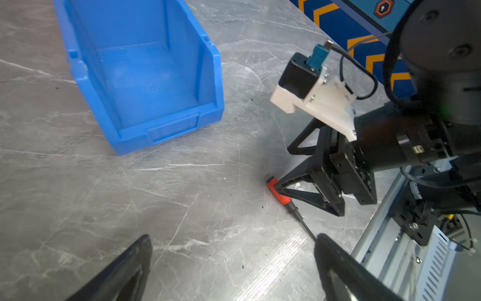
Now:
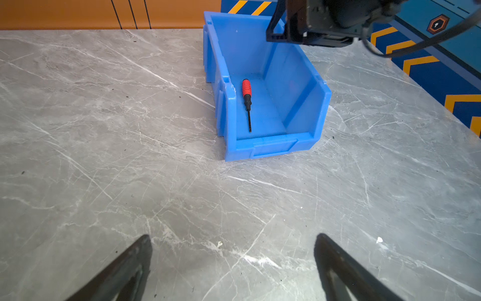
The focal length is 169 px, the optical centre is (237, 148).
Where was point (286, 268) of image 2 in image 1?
[214, 241]
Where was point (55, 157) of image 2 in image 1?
out of view
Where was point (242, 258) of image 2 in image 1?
[165, 250]
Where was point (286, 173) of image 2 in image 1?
[206, 148]
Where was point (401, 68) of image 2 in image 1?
[311, 18]
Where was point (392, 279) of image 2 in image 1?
[309, 214]
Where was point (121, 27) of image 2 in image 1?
out of view
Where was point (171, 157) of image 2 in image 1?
[55, 167]
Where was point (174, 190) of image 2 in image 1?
[67, 206]
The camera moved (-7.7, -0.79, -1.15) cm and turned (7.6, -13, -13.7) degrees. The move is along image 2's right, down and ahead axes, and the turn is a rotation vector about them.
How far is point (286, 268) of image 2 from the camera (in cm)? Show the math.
Same point in image 1: (214, 241)
Lens distortion: small, but non-square pixels can throw off triangulation
Estimated depth ≈ 22.3 cm
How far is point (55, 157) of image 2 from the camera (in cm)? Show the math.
Same point in image 1: out of view, so can't triangulate
Estimated depth ≈ 25.1 cm
